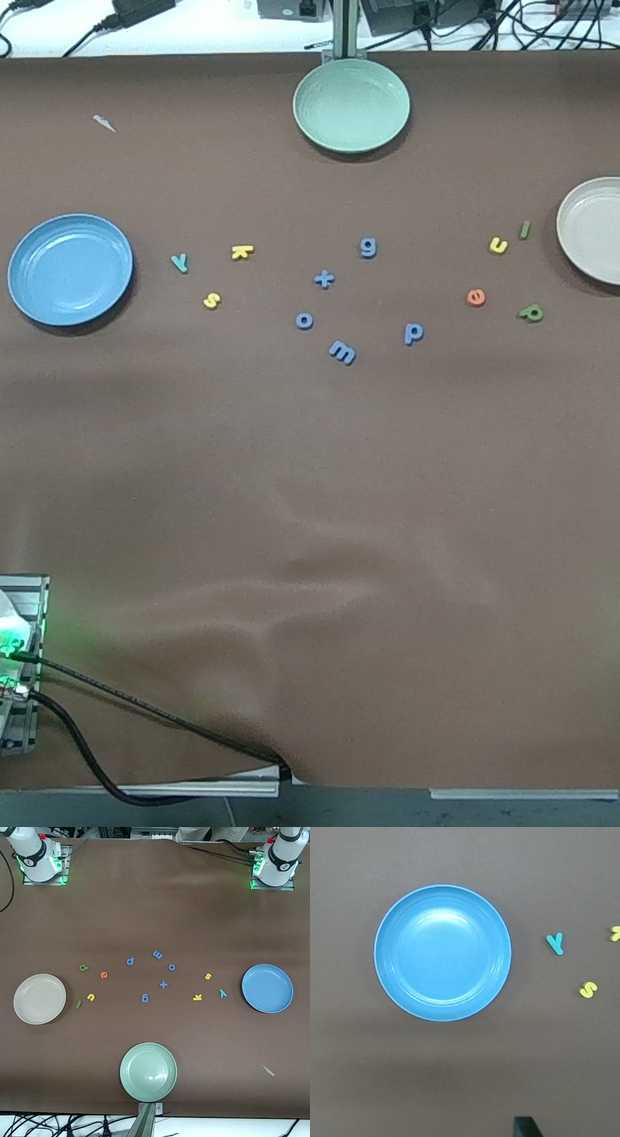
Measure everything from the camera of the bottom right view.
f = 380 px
[request] I want to know how far the spot at (424, 1089) is from the camera. Round it.
[reply] Approximately 60 cm.
[request] For this image, determine the depth of the spot at (587, 1132). Round it.
[reply] The camera is 63 cm from the spot at (587, 1132).
[request] What's the depth of the spot at (530, 910) in this frame? Round it.
[reply] I'd say 57 cm.
[request] distance from camera to the blue plate located at (443, 953)? Round it.
[reply] I'd say 56 cm.
[request] How much is the distance from the spot at (530, 910) to the blue plate located at (443, 953)? Round it.
[reply] ~14 cm
